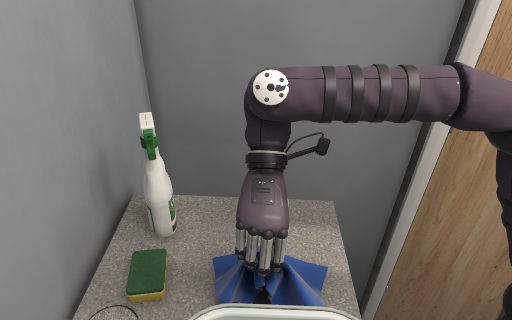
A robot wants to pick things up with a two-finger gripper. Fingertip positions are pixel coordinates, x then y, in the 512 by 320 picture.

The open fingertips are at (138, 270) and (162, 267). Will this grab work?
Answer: No

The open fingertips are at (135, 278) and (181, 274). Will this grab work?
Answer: No

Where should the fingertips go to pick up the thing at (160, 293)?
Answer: [[125, 280], [172, 275]]

